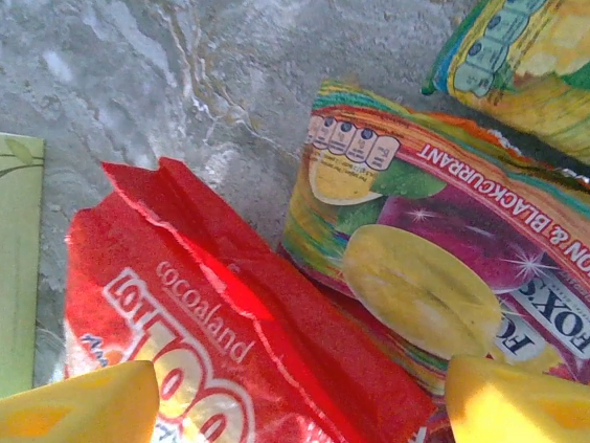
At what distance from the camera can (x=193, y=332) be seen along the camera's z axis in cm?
11.8

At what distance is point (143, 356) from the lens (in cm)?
12.3

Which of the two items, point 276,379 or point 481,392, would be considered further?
point 276,379

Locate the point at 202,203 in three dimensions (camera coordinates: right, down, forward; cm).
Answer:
(-3.1, -0.6, 13.7)

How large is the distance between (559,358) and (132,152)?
0.219 m

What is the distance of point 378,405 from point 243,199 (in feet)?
0.394

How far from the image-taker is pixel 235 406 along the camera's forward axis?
0.108 m

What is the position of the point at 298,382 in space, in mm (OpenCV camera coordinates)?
(1, 40, 101)

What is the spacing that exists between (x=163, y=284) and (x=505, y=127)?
123 mm

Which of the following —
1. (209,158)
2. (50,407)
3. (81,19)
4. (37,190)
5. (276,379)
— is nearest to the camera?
(50,407)

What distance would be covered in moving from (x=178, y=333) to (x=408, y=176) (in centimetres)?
8.5

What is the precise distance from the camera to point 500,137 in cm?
12.5

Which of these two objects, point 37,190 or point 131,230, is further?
point 37,190

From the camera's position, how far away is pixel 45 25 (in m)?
0.261

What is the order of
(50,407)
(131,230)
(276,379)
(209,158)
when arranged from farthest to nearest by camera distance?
1. (209,158)
2. (131,230)
3. (276,379)
4. (50,407)

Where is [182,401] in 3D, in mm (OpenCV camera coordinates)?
(-32, 51, 114)

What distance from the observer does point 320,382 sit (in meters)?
0.101

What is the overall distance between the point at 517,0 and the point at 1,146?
0.273 metres

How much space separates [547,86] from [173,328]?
125 millimetres

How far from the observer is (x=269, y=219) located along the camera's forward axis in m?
0.193

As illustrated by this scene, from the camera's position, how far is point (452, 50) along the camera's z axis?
0.128 meters

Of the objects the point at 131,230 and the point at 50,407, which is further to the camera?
the point at 131,230

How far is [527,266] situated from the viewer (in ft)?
0.377
